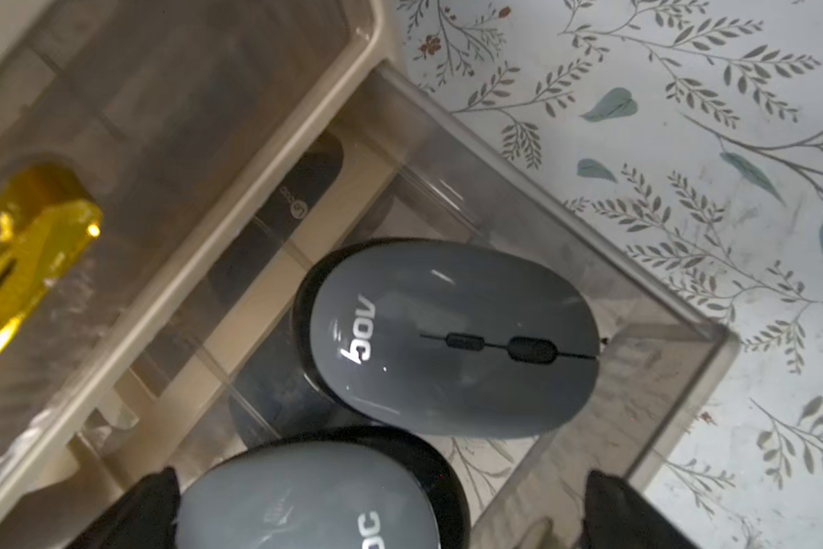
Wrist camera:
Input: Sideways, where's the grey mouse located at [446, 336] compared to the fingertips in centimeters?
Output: right: 1.8
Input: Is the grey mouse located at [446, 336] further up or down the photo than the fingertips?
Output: up
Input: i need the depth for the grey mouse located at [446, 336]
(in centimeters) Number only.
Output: 15.5
